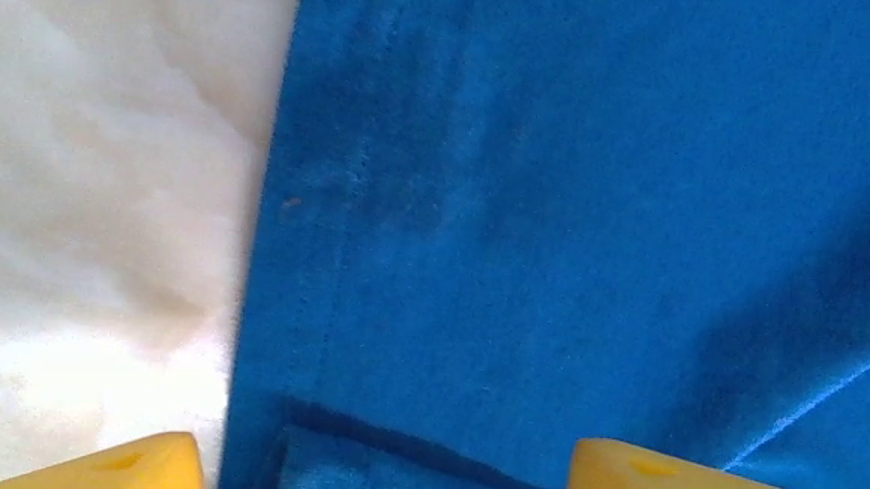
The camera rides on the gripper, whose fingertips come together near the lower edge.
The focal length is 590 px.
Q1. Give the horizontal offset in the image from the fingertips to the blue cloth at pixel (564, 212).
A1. Best guess: 38 millimetres to the right.

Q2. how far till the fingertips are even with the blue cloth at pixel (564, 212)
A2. Roughly 48 millimetres ahead of the tips.

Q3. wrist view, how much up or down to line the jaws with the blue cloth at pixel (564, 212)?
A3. You need 24 millimetres up.

